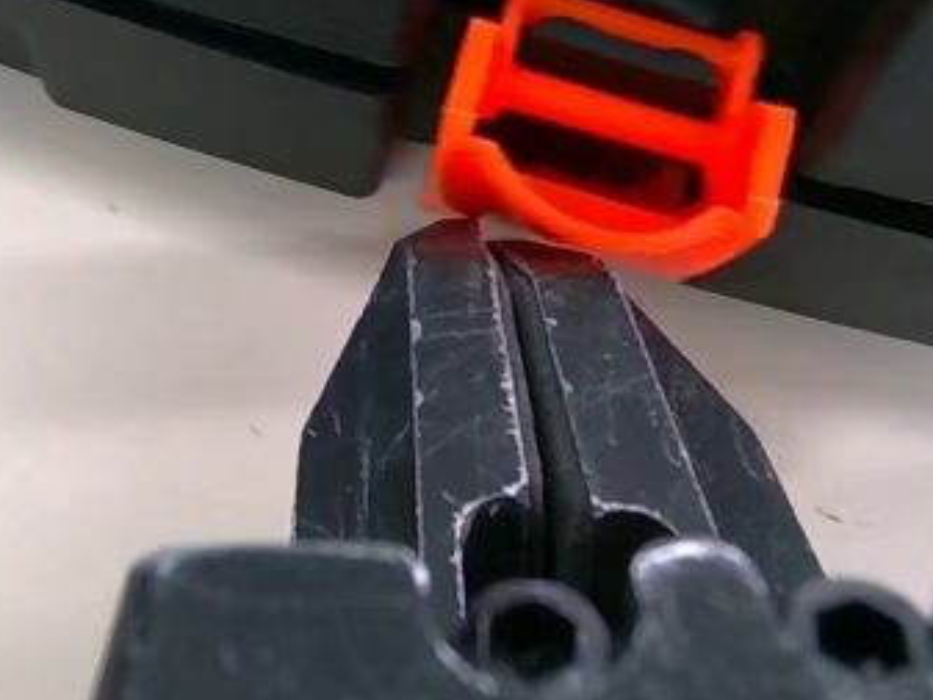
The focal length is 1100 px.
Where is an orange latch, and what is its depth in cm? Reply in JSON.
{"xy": [616, 117], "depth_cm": 8.9}
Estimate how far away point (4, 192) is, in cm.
12.1
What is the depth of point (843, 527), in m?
0.112
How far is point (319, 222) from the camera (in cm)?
12.4
